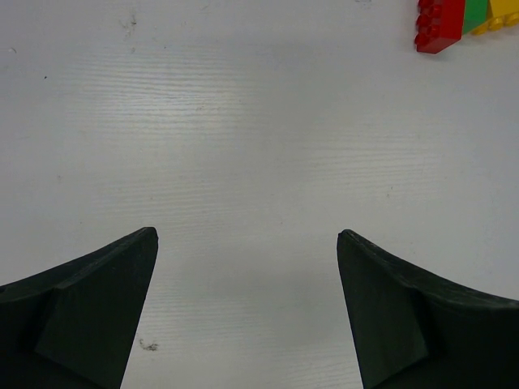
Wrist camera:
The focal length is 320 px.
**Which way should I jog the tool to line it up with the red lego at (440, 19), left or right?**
Hmm, right.

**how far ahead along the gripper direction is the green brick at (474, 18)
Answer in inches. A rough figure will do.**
8 inches ahead.

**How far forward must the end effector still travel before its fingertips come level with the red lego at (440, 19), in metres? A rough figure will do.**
Roughly 0.19 metres ahead of the tips.

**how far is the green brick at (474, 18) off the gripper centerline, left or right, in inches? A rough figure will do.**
It's 7 inches right.

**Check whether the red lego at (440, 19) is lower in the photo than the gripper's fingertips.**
No.

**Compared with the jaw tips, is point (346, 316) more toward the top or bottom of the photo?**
Point (346, 316) is closer to the bottom edge than the jaw tips.

